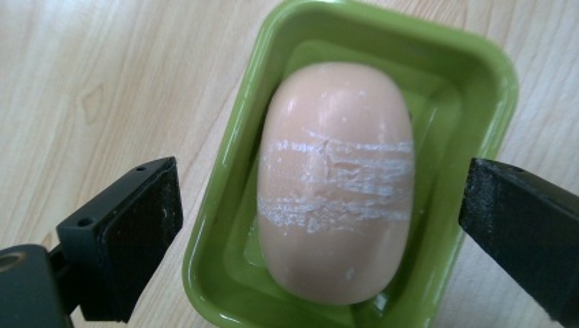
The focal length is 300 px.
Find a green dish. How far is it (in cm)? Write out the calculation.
Position in the image: (451, 71)
Edges: (224, 138), (457, 218)
Size in the image = √((457 - 224)² + (218 - 138)²) = 246 px
Real size ≈ 8.3 cm
Distance = focal length · real size / size in the image = 300 · 8.3 / 246 = 10.1 cm
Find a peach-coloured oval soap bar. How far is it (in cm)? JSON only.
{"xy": [336, 176], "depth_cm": 10.0}
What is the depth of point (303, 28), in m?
0.11
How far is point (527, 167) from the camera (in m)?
0.13
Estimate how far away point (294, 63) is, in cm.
12.5
